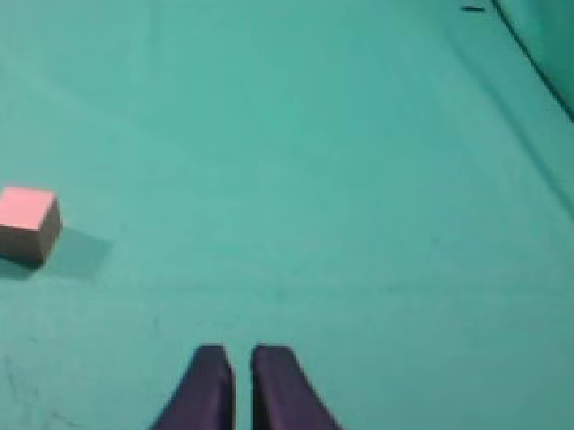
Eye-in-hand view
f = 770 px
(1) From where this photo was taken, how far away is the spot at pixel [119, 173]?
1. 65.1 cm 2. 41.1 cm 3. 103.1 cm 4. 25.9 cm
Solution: 2. 41.1 cm
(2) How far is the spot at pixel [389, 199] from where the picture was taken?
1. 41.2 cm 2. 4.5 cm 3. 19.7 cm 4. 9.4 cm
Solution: 1. 41.2 cm
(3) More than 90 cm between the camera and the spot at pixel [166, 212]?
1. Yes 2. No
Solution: 2. No
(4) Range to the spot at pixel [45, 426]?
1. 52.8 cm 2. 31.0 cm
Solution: 2. 31.0 cm
